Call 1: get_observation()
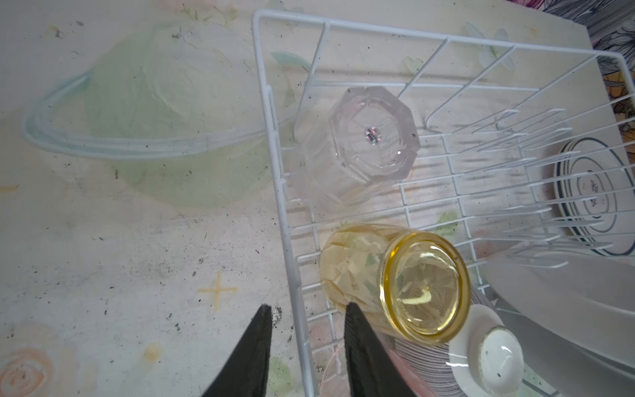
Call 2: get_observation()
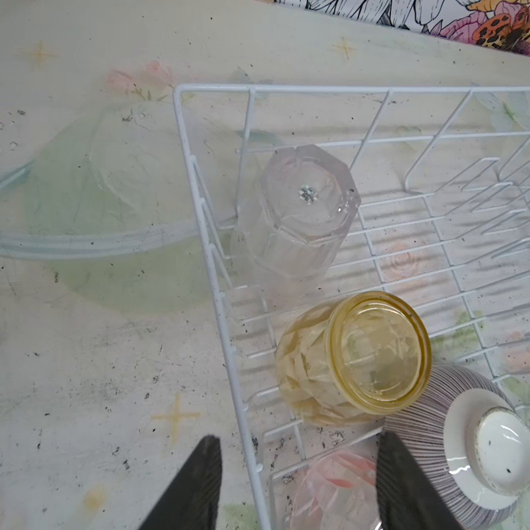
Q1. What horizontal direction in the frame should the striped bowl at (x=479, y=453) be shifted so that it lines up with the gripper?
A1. left

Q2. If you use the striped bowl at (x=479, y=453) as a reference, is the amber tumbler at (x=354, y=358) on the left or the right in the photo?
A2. left

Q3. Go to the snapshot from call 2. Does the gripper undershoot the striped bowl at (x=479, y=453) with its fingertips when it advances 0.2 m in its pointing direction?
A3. No.

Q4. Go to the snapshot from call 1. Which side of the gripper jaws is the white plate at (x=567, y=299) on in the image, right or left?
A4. right

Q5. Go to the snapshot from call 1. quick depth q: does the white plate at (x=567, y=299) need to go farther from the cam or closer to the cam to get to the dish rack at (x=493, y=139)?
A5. farther

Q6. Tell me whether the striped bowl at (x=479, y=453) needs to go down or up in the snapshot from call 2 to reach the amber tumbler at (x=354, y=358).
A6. up

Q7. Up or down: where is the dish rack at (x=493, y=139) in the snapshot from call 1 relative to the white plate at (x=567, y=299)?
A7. up

